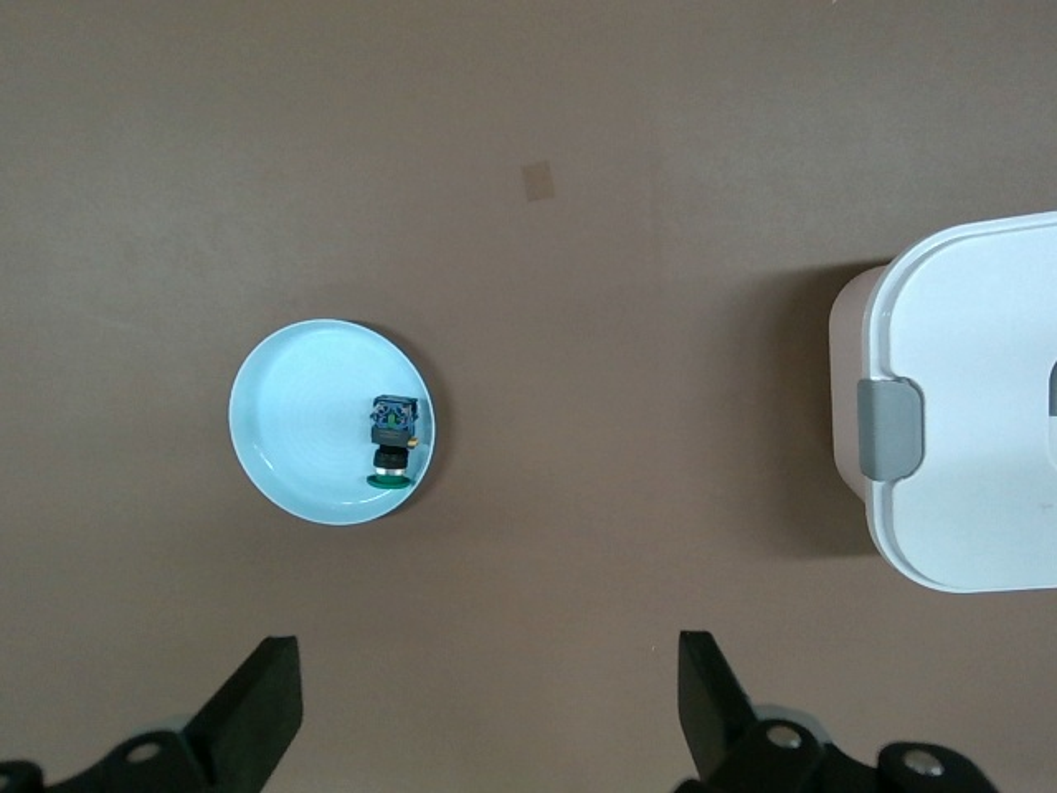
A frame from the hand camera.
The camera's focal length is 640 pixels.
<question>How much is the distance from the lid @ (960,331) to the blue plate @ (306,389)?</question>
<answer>49.8 cm</answer>
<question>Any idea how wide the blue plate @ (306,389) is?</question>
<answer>18.4 cm</answer>
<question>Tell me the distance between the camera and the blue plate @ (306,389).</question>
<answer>57.1 cm</answer>
